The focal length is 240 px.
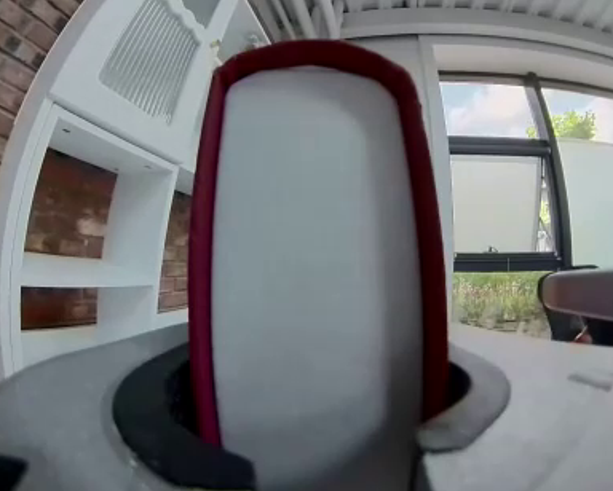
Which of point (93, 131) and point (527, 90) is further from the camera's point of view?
point (527, 90)

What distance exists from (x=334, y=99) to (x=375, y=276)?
0.152 feet

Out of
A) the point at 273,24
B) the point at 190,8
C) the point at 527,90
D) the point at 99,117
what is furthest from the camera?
the point at 527,90

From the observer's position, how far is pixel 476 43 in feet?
3.82

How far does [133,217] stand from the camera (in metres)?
0.50

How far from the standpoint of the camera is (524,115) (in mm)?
1381

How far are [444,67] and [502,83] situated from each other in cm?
55.4

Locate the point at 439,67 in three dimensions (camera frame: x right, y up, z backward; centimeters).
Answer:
(113.0, 144.5, -149.4)

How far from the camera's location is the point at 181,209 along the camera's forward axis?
869 mm

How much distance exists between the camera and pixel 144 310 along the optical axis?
0.47 metres

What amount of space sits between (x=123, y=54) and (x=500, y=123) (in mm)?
2332

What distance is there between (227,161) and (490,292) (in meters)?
2.34

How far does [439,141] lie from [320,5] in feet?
3.67

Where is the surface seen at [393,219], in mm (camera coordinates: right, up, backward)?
(21, 6, -56)

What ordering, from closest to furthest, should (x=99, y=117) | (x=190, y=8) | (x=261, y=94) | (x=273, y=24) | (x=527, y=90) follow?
(x=261, y=94)
(x=99, y=117)
(x=190, y=8)
(x=273, y=24)
(x=527, y=90)

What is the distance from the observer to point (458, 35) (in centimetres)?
119.4

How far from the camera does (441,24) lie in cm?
113.3

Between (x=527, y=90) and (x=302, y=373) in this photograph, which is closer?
(x=302, y=373)

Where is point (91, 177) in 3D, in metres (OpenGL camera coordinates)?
(-0.593, 0.157, -0.520)

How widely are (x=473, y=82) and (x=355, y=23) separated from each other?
1.14 m

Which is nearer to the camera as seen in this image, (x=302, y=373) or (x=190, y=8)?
(x=302, y=373)

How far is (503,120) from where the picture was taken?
1.44m

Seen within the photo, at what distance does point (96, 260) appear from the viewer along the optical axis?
1.666 feet
